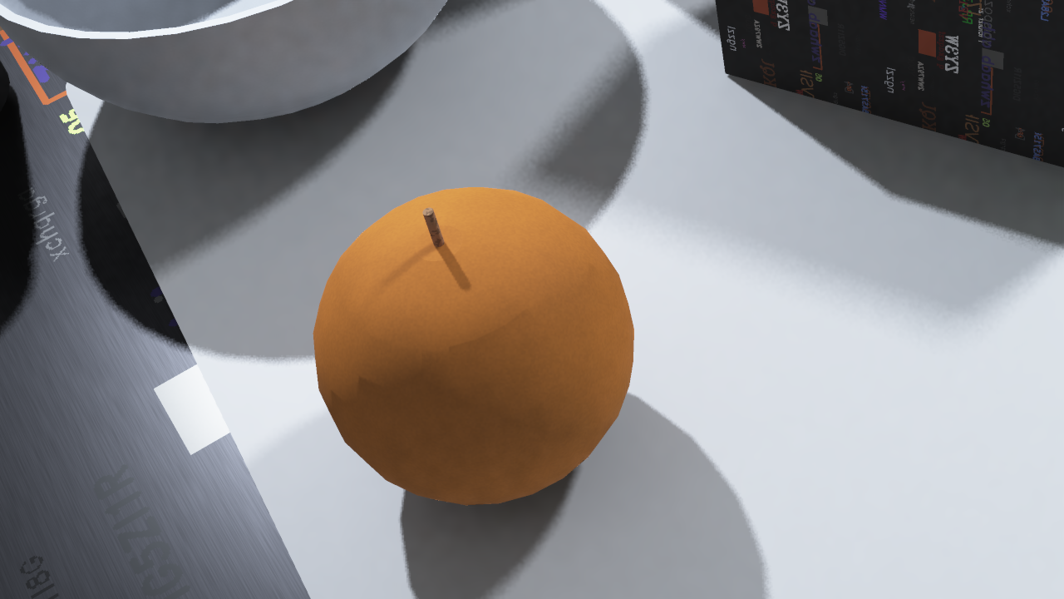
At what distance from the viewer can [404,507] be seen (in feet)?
1.271

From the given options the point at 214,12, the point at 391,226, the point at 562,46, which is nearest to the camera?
the point at 391,226

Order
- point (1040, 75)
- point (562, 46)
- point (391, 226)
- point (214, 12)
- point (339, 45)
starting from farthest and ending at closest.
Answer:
point (214, 12)
point (562, 46)
point (339, 45)
point (1040, 75)
point (391, 226)

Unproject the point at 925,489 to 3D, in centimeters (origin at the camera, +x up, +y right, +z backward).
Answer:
(-4.5, 9.3, -36.1)

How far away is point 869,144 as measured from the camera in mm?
442

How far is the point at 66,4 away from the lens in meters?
0.522

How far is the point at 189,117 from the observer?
1.544ft

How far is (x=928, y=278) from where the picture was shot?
404mm

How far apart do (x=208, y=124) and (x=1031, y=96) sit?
263 mm

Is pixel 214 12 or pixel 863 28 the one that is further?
pixel 214 12

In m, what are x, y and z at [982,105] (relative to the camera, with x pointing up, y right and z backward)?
(0.054, 0.124, -0.421)

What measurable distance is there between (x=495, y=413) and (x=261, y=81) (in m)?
0.159

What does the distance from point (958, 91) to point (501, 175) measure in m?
0.136

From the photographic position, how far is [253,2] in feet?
1.793

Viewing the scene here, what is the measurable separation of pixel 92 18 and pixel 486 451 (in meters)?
0.269

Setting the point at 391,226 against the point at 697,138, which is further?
the point at 697,138

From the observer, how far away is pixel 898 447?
1.214 ft

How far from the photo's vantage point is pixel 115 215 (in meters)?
0.489

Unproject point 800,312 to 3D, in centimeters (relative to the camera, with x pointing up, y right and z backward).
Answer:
(-0.3, 7.1, -40.5)

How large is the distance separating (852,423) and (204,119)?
0.222 m

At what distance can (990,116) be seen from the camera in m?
0.422

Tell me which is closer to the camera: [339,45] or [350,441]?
[350,441]

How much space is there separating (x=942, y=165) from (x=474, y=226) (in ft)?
0.507
